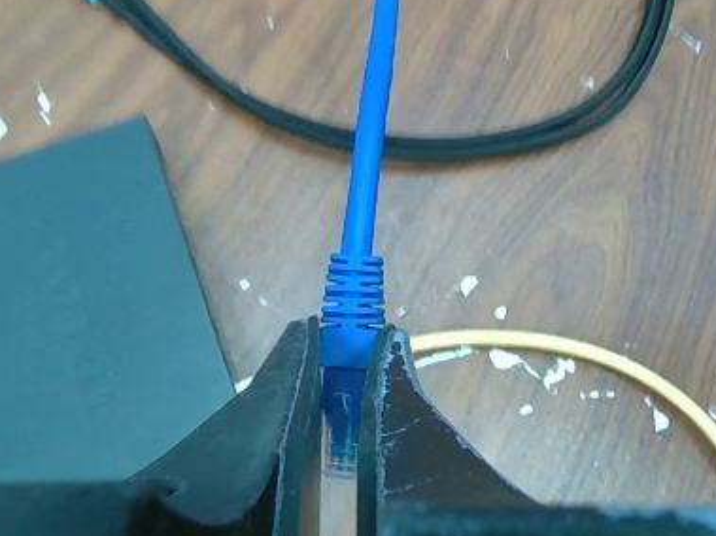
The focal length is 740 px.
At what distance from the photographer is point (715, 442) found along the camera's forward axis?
29.8cm

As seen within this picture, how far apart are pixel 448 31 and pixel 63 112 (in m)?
0.192

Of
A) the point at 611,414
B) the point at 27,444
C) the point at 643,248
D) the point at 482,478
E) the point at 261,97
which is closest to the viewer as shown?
the point at 482,478

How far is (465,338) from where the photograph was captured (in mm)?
311

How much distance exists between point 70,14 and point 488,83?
21.2cm

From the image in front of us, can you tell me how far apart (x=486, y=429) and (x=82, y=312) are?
0.169 meters

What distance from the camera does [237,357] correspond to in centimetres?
31.5

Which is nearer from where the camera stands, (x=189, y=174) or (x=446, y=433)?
(x=446, y=433)

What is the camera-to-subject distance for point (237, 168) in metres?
0.342

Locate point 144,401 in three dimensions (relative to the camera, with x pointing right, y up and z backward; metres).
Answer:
(-0.080, -0.050, -0.285)

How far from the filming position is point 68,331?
11.50 inches

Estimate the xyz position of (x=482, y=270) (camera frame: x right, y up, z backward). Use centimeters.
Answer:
(5.6, -0.1, -32.8)

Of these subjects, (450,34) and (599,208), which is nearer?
(599,208)

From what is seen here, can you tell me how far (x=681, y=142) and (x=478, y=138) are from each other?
10.2 centimetres

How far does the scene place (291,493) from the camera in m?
0.072

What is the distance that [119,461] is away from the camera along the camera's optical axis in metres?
0.278

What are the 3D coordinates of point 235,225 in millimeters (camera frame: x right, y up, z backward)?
(-55, 19, -333)

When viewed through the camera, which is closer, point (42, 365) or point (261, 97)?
point (42, 365)

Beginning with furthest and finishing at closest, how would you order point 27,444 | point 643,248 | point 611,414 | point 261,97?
1. point 261,97
2. point 643,248
3. point 611,414
4. point 27,444

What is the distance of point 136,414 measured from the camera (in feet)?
0.929

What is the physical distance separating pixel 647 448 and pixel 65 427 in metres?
0.231

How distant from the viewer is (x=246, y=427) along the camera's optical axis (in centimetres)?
9.3

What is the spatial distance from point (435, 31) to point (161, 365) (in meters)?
0.210
